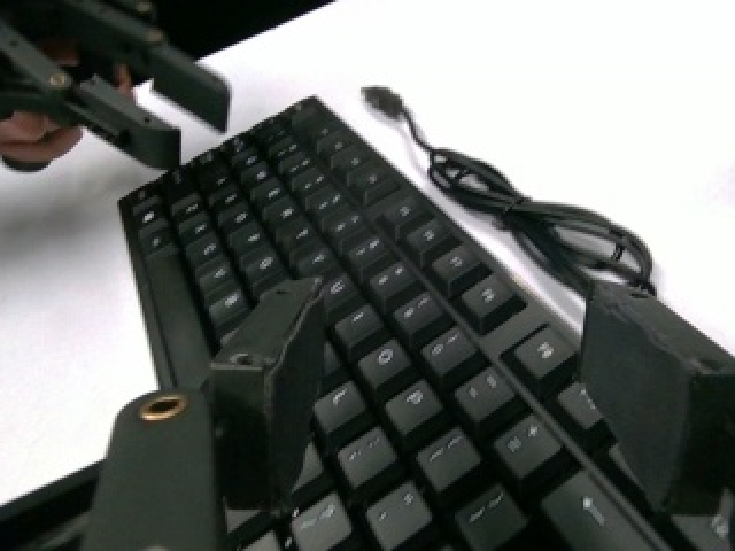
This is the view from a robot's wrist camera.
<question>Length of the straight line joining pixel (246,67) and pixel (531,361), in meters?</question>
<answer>Straight line: 0.35 m.</answer>
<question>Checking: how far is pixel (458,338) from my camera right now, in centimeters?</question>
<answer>Somewhere near 16 cm.</answer>
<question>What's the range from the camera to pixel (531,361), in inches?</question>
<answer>Estimated at 6 in.</answer>
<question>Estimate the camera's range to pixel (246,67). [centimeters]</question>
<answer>I'd estimate 40 cm.</answer>
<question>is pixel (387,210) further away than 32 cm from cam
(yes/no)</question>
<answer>No.</answer>
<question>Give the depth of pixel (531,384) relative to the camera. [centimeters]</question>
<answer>It's 14 cm away.</answer>
